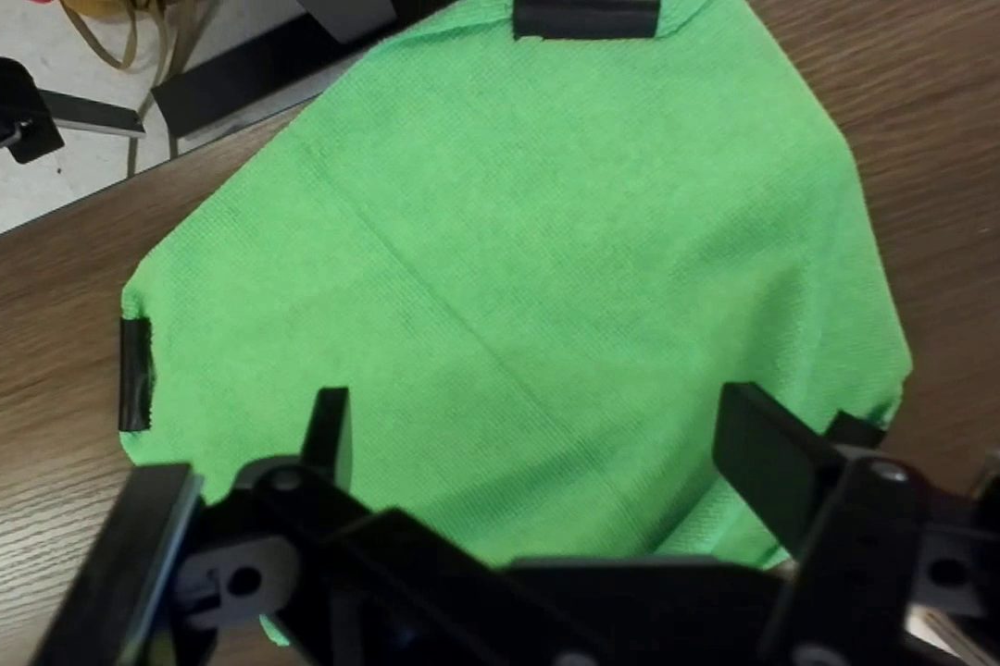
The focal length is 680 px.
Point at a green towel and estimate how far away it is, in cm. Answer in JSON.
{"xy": [539, 239], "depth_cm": 27.7}
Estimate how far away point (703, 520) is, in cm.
29.7
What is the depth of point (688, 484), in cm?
29.7
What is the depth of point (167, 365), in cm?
29.7
